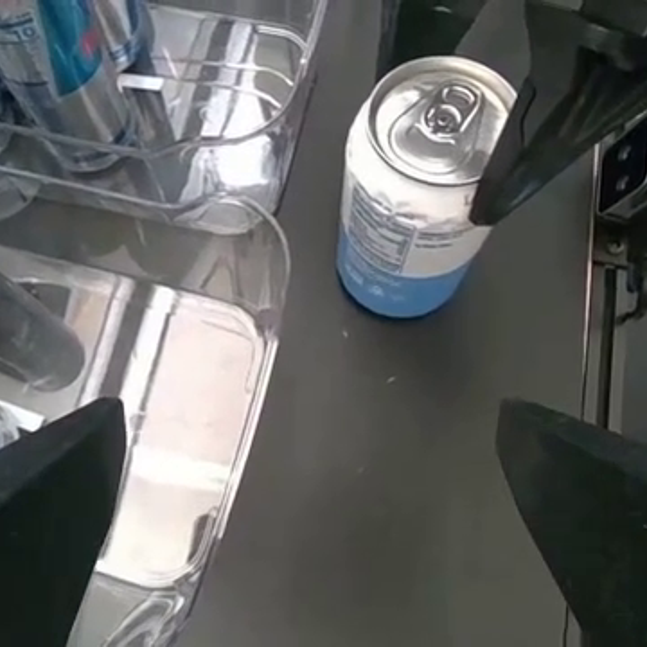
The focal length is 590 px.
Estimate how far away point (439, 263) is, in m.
0.25
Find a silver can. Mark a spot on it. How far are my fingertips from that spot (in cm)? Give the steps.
Where the fingertips would meet: at (313, 432), depth: about 11.0 cm
Silver can: at (42, 42), depth: about 25.1 cm
Forward = object depth - fingertip depth = 25.1 - 11.0 = 14.1 cm
Right of the fingertips: about -10.5 cm
Down from the fingertips: about -14.4 cm
Distance = sqrt(forward^2 + right^2 + down^2) = sqrt(14.1^2 + (-10.5)^2 + (-14.4)^2) = 22.7 cm
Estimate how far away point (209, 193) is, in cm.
34.0
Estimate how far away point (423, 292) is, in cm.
27.6
